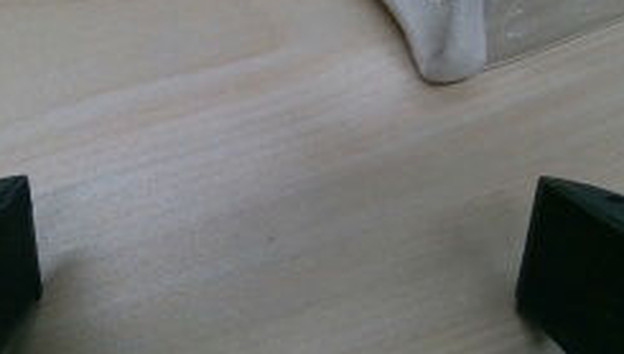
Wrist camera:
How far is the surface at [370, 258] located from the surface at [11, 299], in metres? 0.064
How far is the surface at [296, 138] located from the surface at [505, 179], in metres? 0.043
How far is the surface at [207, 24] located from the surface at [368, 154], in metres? 0.049
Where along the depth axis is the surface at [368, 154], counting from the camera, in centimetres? 11.9
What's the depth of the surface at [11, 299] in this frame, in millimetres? 75
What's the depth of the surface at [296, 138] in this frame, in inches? 4.6
